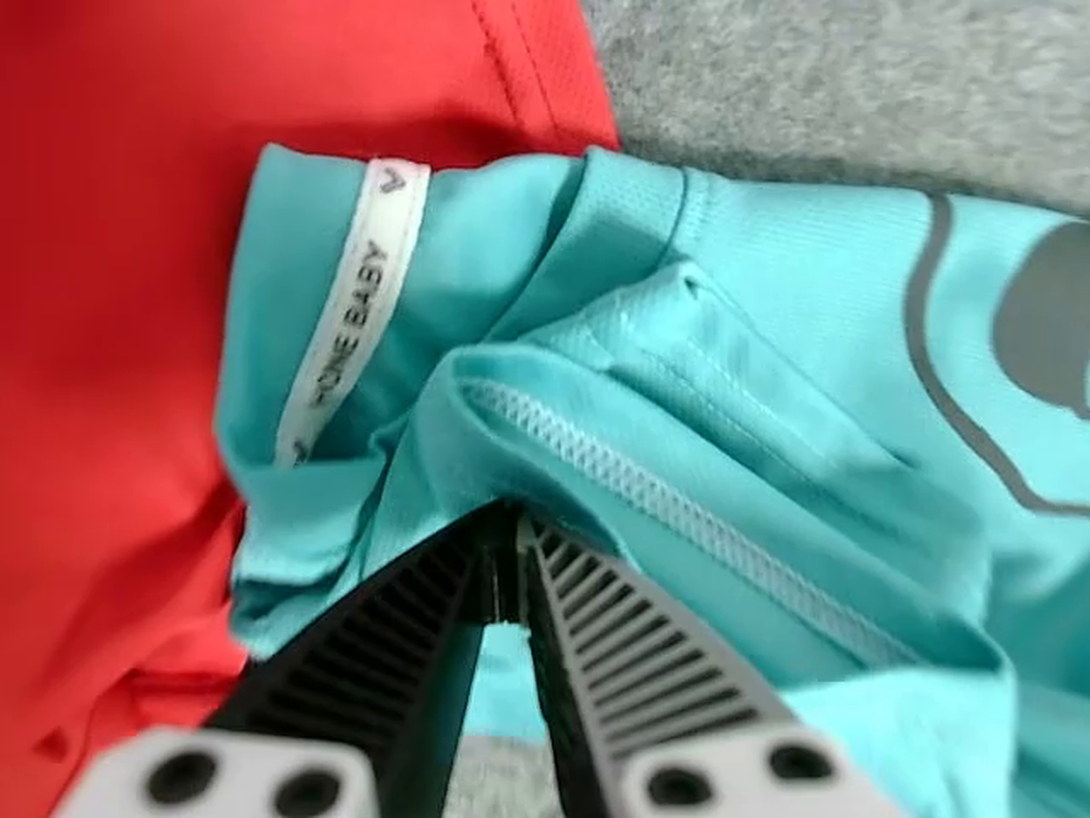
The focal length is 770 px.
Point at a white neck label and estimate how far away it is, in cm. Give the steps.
Pixel: (349, 307)
Opposite edges: (304, 461), (406, 161)
Span in pixels = √((406 − 304)² + (461 − 161)²) = 317 px
Real span ≈ 5.6 cm
Distance = focal length × real span ÷ span in pixels = 770 × 5.6 ÷ 317 = 13.6 cm
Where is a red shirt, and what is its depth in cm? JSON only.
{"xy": [120, 256], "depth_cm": 13.4}
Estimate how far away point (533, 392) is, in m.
0.133
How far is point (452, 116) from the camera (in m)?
0.136
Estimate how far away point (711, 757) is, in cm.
7.4
